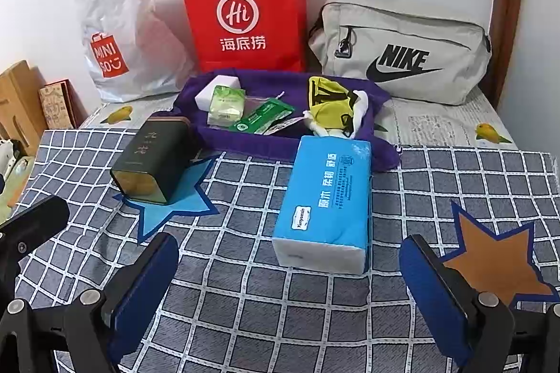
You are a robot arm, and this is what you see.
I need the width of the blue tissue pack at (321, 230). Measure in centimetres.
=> Approximately 8.7 centimetres
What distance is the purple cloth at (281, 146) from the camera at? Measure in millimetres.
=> Approximately 405 millimetres
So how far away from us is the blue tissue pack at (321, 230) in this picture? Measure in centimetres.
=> Approximately 26.3 centimetres
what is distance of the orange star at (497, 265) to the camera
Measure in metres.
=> Approximately 0.257 metres
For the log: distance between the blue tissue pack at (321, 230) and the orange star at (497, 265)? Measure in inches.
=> Approximately 8.4 inches
